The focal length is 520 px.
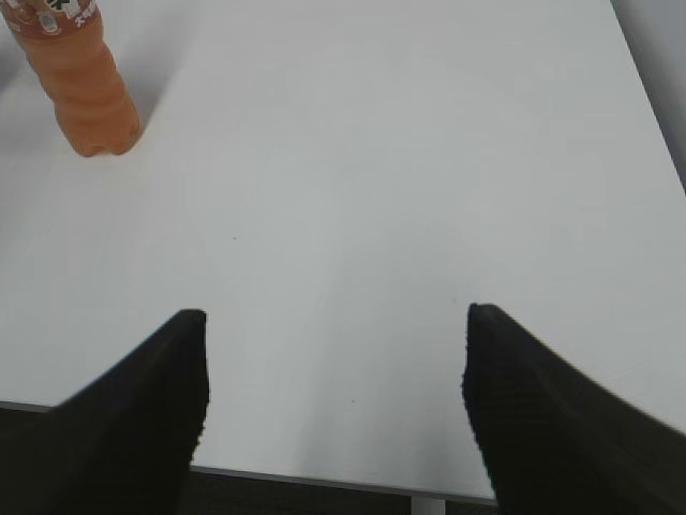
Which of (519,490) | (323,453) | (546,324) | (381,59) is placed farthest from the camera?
(381,59)

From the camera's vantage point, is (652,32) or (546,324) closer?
(546,324)

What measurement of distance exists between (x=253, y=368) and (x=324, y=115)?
0.258 m

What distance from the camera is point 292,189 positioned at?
44.6cm

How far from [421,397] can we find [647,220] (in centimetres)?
26.1

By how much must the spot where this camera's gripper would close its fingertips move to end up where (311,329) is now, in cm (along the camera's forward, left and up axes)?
(24.9, 2.3, -3.9)

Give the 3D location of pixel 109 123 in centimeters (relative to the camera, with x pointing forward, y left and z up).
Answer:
(40.4, 18.0, 8.7)

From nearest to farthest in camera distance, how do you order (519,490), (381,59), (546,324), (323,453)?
(519,490), (323,453), (546,324), (381,59)

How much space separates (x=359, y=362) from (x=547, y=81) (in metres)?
0.379

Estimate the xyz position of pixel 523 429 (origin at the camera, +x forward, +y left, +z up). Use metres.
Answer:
(0.090, -0.030, -0.032)

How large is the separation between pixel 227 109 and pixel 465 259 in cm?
26.1

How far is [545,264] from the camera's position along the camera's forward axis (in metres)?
0.417

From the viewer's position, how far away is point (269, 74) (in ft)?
1.750

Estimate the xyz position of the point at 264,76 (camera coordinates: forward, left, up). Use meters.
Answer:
(0.530, 0.082, 0.162)

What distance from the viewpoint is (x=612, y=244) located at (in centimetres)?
43.4

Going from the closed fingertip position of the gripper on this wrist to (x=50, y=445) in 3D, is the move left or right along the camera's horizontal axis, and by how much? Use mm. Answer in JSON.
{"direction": "left", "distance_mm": 37}

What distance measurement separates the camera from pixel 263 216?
427 mm

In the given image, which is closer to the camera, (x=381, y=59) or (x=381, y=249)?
(x=381, y=249)

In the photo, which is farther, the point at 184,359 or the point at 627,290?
the point at 627,290

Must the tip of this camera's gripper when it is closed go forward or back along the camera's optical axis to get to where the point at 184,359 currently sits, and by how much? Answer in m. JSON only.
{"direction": "back", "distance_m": 0.020}

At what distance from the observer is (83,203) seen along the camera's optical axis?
421mm

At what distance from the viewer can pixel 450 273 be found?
40.7 centimetres

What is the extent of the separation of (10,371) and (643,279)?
45.7 centimetres

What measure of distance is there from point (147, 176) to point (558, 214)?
349 millimetres

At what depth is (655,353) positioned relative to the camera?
37.8cm

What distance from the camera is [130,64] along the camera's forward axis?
52.5 centimetres

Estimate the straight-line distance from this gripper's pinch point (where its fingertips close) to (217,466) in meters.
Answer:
0.235
